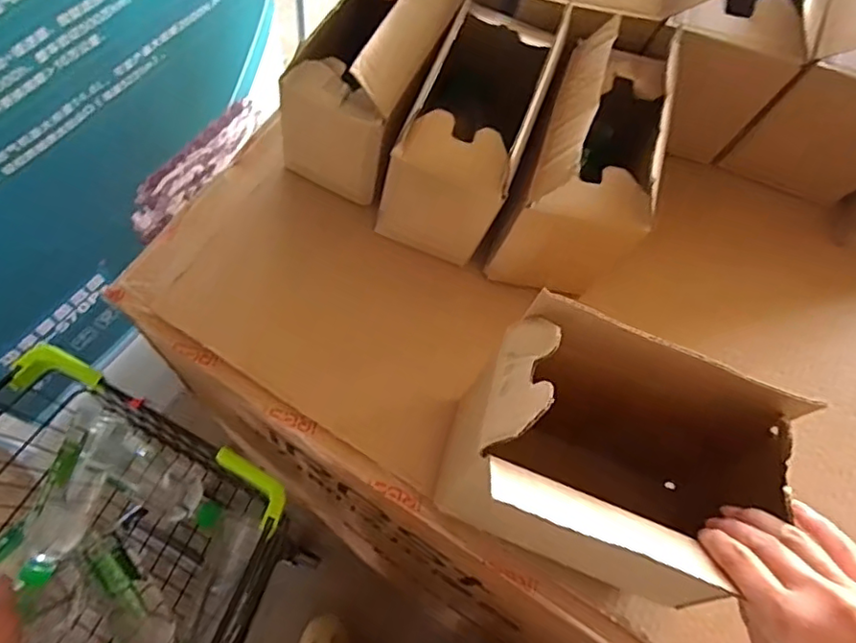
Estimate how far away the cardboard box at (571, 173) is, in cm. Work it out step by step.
Endpoints: (674, 29), (574, 296)
Real size ≈ 26.4 cm
Size in the image = √((674 − 574)² + (296 − 29)²) = 285 px
Focal length ≈ 580 px
Depth = focal length × real size / size in the image = 580 × 26.4 / 285 = 53.7 cm
